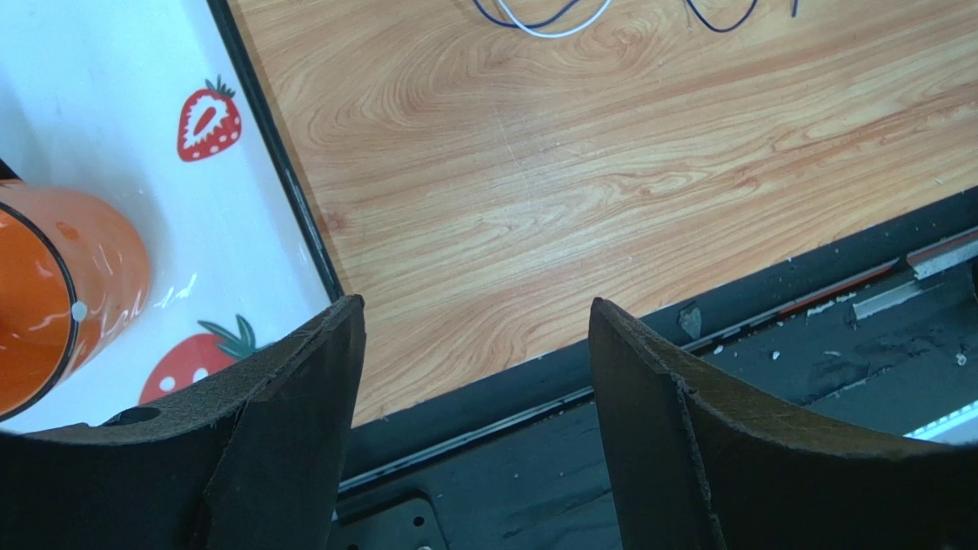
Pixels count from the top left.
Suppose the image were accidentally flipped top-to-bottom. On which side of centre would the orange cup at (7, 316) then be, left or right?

left

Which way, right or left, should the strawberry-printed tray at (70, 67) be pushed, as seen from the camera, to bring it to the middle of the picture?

right

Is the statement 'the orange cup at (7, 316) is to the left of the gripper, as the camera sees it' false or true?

true

